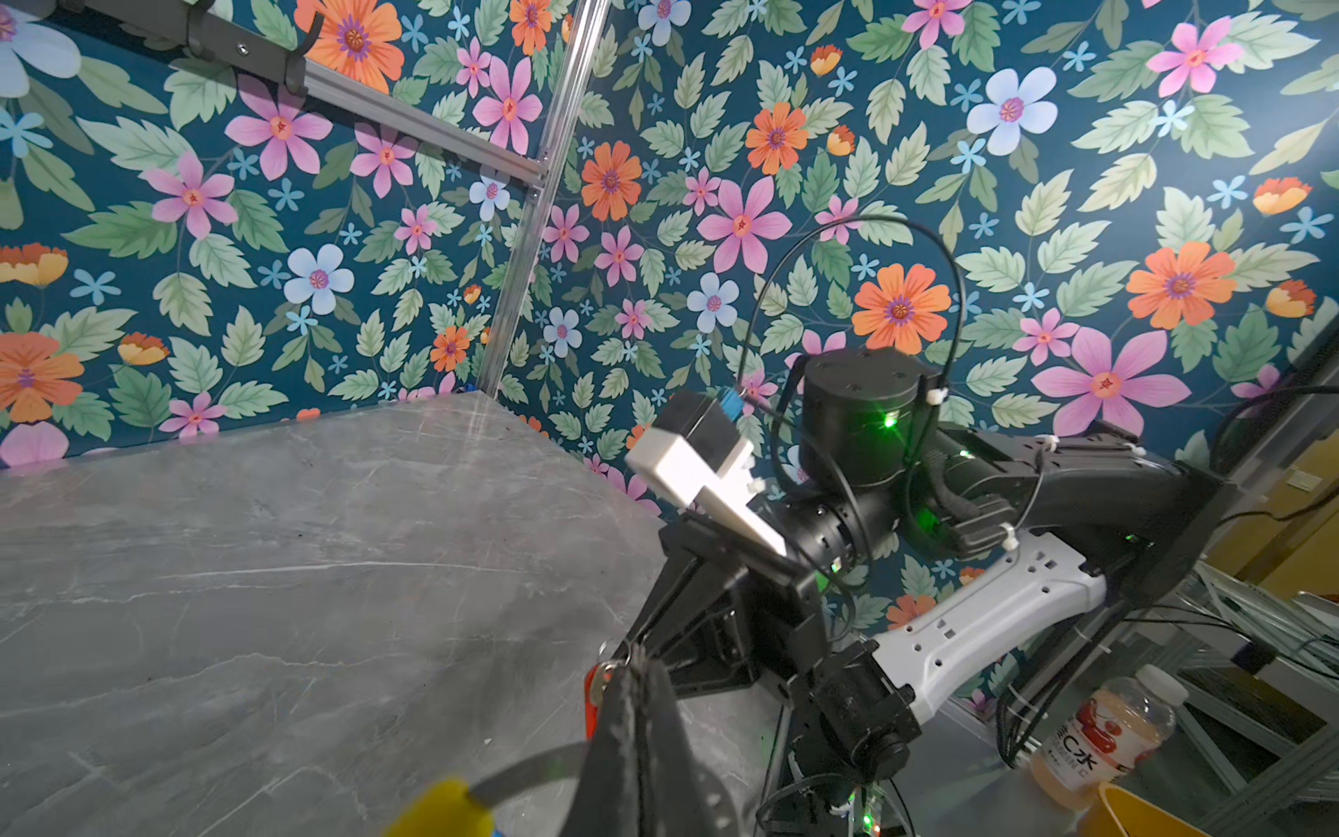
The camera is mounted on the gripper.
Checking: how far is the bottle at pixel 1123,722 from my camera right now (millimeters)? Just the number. 554
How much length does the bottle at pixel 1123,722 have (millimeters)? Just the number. 199
